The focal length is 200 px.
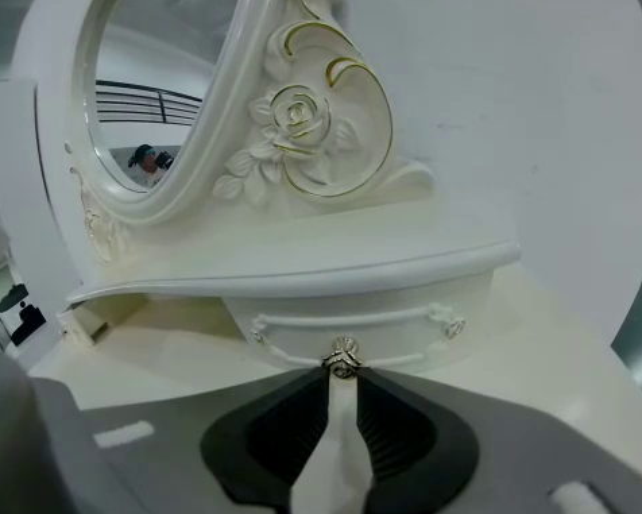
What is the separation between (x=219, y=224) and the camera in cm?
25.7

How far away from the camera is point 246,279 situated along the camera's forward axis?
0.118m

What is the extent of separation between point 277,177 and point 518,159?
0.835 ft

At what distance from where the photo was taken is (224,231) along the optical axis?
0.847ft

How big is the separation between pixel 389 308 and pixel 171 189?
0.962ft

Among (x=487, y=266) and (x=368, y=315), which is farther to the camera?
(x=368, y=315)

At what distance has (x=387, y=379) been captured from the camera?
3.29 inches

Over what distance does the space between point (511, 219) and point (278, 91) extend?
275mm

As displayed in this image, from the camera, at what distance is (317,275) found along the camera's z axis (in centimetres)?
10.8

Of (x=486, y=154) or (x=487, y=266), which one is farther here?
(x=486, y=154)

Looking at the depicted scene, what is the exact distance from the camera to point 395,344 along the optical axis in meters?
0.116

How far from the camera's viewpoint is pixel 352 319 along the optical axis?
11.2 cm

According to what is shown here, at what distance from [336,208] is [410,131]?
104mm

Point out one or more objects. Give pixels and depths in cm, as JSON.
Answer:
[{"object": "carved rose scroll", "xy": [314, 118], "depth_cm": 16.1}]

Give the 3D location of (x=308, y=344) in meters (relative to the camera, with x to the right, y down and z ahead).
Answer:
(-0.009, 0.058, 0.129)

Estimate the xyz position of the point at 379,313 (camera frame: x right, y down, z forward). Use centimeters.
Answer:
(3.3, 3.3, 11.1)

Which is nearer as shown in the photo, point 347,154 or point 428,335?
point 428,335

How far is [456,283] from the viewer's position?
0.100 m
